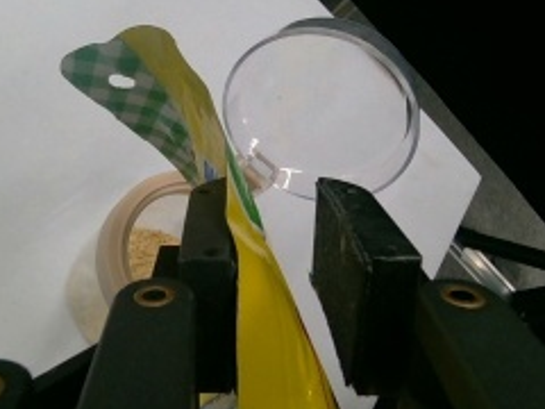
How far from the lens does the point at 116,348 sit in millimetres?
61

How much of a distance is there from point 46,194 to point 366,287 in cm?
24.6

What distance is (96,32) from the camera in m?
0.329

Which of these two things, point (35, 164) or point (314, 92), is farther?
point (35, 164)

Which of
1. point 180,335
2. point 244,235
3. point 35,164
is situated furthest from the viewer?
point 35,164

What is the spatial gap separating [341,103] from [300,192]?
1.76 inches

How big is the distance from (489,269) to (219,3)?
1386mm

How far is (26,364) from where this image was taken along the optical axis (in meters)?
0.243

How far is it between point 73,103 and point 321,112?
175 mm

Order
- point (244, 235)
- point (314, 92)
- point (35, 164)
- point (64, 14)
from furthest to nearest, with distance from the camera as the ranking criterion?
point (64, 14)
point (35, 164)
point (314, 92)
point (244, 235)

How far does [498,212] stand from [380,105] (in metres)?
1.632

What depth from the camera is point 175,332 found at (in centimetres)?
6.5

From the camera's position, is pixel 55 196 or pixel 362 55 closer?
pixel 362 55

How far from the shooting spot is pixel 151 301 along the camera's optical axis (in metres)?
0.074

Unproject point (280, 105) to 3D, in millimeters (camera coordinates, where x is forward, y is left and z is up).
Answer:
(214, -3, 42)

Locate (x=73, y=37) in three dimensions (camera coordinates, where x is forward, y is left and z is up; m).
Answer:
(0.318, 0.132, 0.111)

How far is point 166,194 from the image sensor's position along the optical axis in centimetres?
21.8

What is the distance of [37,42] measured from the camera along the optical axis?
0.303 meters

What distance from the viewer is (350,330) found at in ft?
0.281

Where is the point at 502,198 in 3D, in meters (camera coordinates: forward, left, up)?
(1.691, -0.752, 0.018)

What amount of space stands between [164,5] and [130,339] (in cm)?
35.2

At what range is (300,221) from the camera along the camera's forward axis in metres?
0.368

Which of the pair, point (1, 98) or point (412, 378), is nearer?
point (412, 378)
